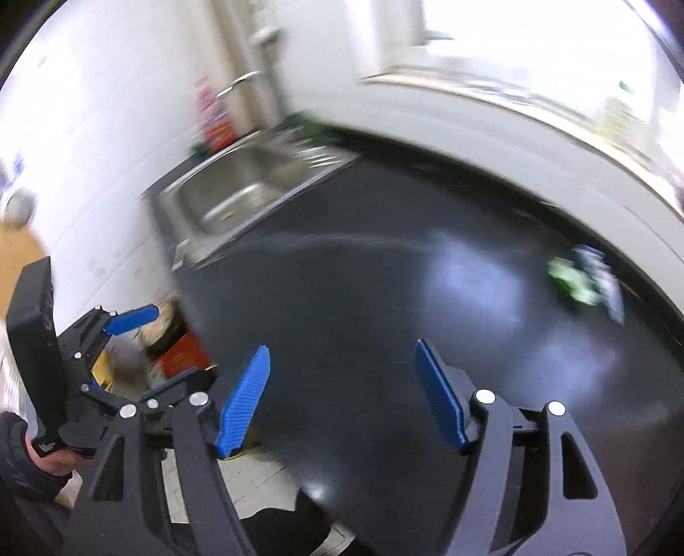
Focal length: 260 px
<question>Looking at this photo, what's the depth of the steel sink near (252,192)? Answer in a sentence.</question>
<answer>The z-distance from the camera to the steel sink near (252,192) is 829 mm.</answer>
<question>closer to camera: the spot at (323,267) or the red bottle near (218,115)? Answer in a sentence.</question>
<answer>In the comparison between the spot at (323,267) and the red bottle near (218,115), the closer to the camera is the spot at (323,267).</answer>
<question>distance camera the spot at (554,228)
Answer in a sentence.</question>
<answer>Along the camera's viewing axis, the spot at (554,228) is 340 mm out.</answer>
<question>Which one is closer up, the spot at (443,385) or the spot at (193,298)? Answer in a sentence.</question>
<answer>Between the spot at (193,298) and the spot at (443,385), the nearer to the camera turns out to be the spot at (443,385).</answer>
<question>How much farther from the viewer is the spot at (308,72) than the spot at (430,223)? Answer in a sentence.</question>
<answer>The spot at (308,72) sits deeper in the scene than the spot at (430,223), by 124 mm.</answer>
